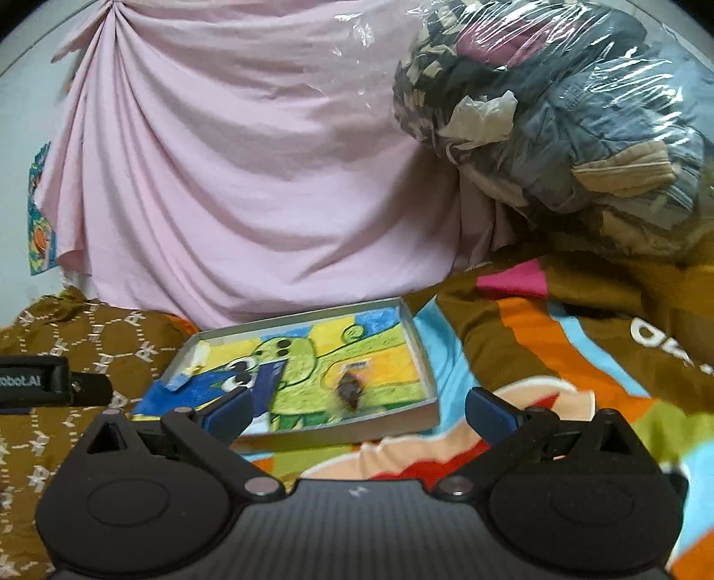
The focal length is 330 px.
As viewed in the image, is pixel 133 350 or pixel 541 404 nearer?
pixel 541 404

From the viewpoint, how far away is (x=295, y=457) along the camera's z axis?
11.52 inches

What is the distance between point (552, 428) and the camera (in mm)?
75

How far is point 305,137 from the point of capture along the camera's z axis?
54.1cm

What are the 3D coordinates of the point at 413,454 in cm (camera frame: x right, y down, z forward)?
(4.8, 13.1, 27.8)

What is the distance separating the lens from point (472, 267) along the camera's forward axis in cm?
51.6

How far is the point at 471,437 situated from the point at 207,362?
0.40 m

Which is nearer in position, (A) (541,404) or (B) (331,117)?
(A) (541,404)

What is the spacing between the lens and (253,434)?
0.28 m

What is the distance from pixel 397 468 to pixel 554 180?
1.149 ft

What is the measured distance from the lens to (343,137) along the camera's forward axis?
552mm

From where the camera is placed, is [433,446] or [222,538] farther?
[433,446]

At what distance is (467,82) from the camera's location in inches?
12.09

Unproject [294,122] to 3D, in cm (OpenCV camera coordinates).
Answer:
(-12.3, -35.0, 54.1)

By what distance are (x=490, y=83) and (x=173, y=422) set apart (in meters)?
0.42

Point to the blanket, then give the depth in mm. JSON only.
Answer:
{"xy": [557, 357], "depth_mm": 284}

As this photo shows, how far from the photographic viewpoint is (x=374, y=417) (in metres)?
0.28

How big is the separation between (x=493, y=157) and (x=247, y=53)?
527mm
